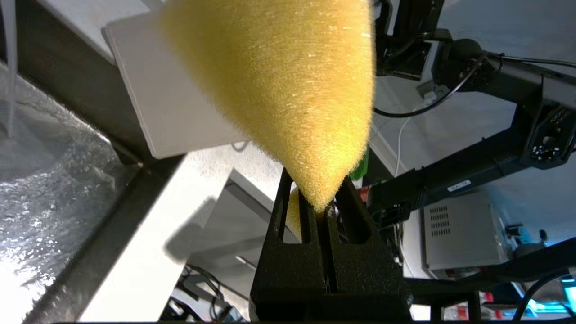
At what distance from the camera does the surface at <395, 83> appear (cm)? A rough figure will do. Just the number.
102
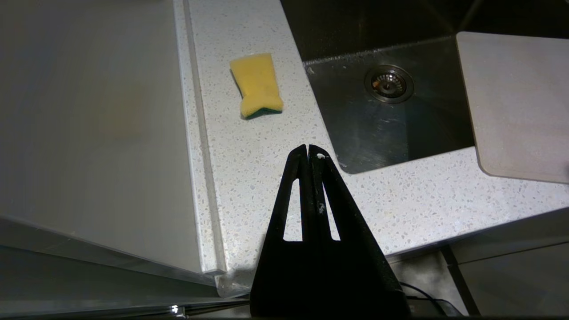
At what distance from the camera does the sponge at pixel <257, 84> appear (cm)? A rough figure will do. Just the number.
39
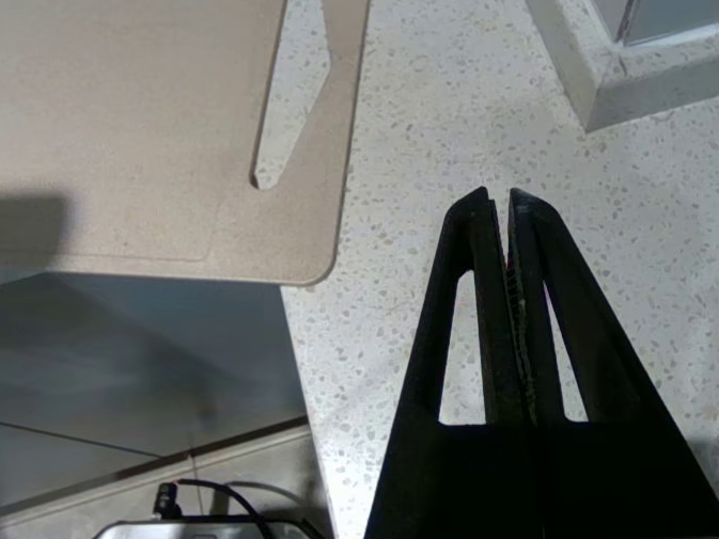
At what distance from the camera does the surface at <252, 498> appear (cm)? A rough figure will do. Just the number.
120
